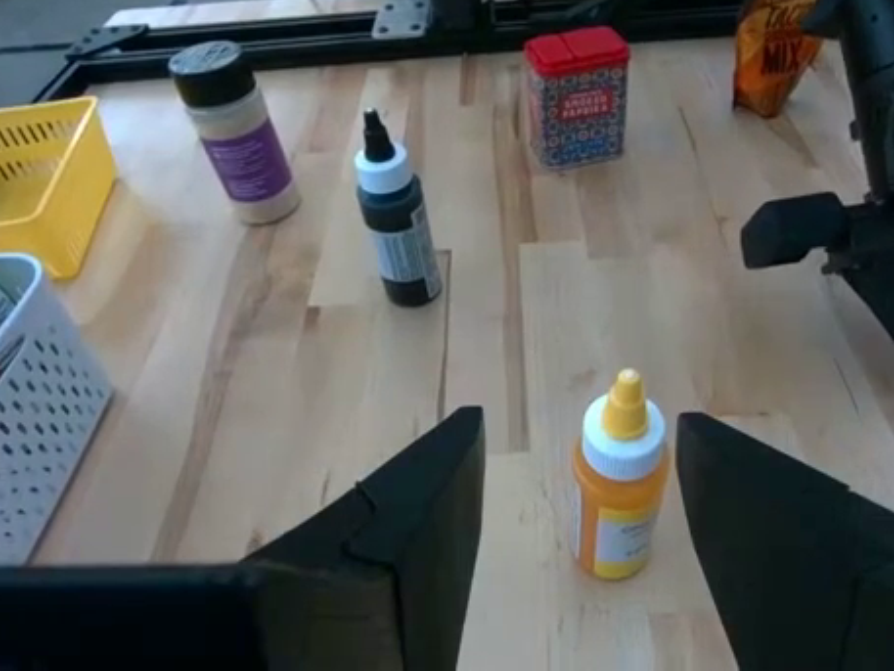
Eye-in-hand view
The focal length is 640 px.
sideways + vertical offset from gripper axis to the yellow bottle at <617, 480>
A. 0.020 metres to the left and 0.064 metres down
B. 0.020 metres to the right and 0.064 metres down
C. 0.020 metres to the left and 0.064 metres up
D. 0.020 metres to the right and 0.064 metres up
B.

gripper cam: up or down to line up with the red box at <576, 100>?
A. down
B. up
B.

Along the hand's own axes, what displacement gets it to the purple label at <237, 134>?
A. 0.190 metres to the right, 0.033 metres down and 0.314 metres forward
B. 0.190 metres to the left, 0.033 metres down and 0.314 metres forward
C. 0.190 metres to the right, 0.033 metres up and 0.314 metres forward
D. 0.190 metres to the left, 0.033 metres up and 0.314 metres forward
D.

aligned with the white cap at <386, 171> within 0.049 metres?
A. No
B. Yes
A.

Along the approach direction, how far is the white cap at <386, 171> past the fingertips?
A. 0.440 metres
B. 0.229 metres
B.

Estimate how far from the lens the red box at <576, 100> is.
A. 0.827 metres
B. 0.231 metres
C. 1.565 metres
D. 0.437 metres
D.

